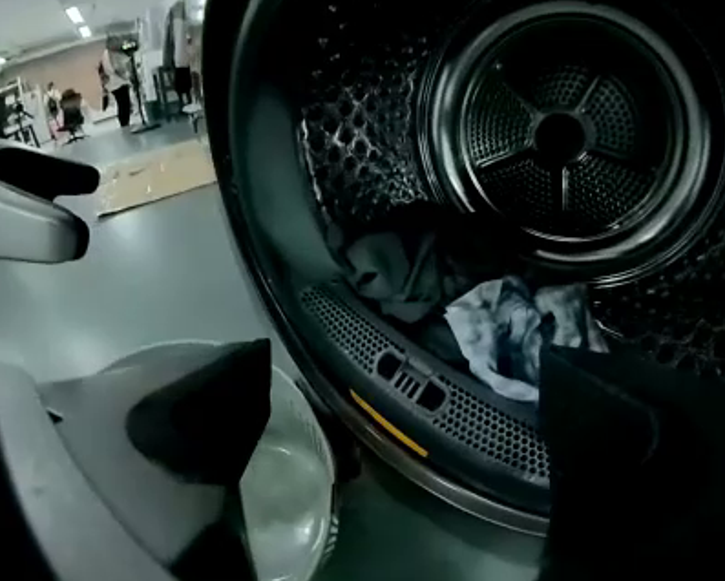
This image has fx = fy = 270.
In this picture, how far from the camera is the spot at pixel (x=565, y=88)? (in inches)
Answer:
About 11.9 inches.
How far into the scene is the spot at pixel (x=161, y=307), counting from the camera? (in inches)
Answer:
About 30.1 inches.
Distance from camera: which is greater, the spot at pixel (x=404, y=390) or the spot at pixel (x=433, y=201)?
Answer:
The spot at pixel (x=433, y=201).
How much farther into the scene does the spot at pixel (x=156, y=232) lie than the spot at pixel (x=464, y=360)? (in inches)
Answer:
About 30.1 inches.
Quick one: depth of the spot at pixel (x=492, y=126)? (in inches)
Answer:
About 17.2 inches.
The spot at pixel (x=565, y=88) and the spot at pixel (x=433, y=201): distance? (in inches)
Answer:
About 13.9 inches.
